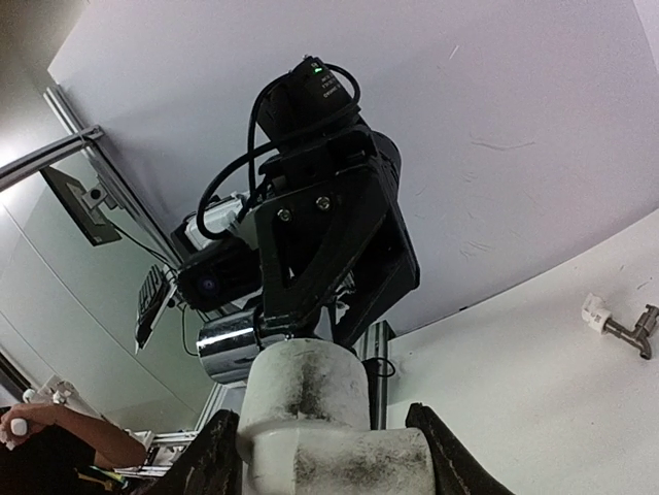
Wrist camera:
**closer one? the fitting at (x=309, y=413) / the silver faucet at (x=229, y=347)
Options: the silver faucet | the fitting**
the fitting

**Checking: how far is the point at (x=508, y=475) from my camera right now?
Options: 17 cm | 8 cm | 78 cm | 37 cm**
37 cm

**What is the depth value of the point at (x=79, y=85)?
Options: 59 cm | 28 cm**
59 cm

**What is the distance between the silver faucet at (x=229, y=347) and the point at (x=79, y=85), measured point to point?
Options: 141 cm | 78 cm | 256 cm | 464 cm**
78 cm

